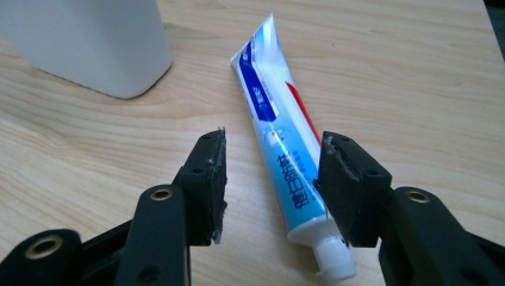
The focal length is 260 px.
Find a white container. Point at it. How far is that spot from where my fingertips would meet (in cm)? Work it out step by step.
Where the fingertips would meet: at (272, 162), depth ≈ 11.2 cm
White container: at (93, 41), depth ≈ 17.4 cm
Ahead = object depth − fingertip depth = 17.4 − 11.2 = 6.2 cm
Right of the fingertips ≈ -11.6 cm
Down from the fingertips ≈ -7.8 cm
Total distance = √(ahead² + right² + down²) = √(6.2² + (-11.6)² + (-7.8)²) = 15.3 cm
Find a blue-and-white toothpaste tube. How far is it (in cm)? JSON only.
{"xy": [286, 135], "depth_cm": 15.1}
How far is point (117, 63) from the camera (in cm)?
19.2
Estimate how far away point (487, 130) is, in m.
0.196
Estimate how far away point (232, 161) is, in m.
0.185
